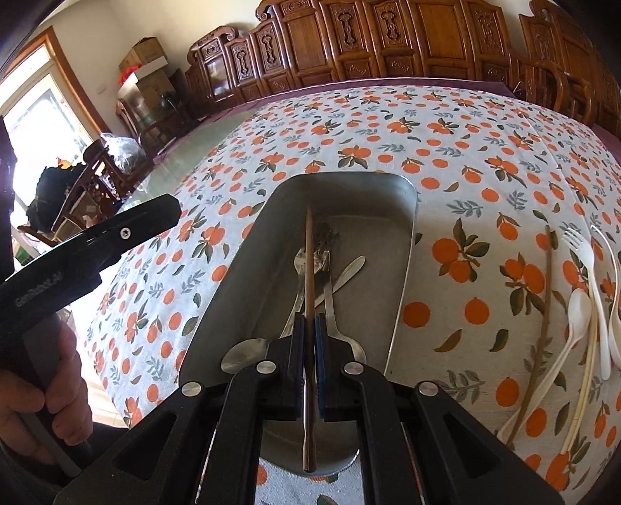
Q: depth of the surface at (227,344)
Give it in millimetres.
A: About 169 mm from the camera.
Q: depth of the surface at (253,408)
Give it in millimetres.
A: About 58 mm from the camera.
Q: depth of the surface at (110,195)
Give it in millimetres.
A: About 1081 mm from the camera.
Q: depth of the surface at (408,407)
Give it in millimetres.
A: About 63 mm from the camera.
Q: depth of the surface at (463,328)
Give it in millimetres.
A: About 140 mm from the camera.
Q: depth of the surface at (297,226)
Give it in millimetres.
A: About 238 mm from the camera.
